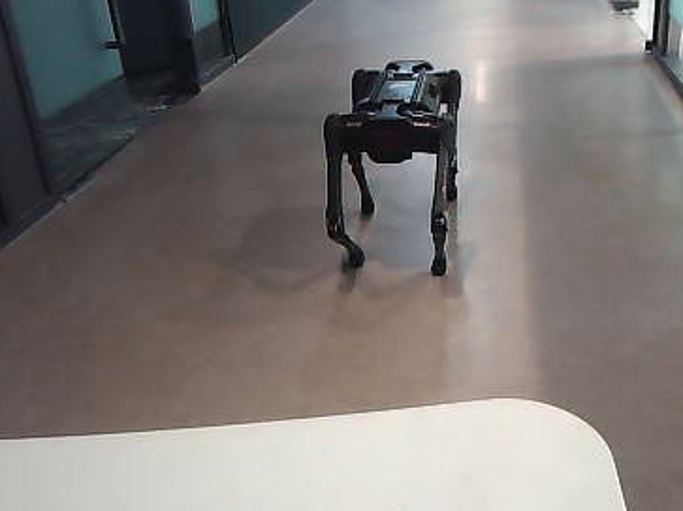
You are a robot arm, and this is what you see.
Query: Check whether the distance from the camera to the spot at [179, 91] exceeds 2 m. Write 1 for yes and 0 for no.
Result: 1
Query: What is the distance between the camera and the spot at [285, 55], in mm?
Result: Close to 4795 mm.
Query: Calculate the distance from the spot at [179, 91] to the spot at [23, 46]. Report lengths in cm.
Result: Approximately 126.7 cm.
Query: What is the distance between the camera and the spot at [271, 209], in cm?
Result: Somewhere near 275.5 cm.
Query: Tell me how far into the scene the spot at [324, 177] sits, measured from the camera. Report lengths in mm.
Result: Around 2973 mm.
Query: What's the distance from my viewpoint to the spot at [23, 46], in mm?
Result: Roughly 2843 mm.
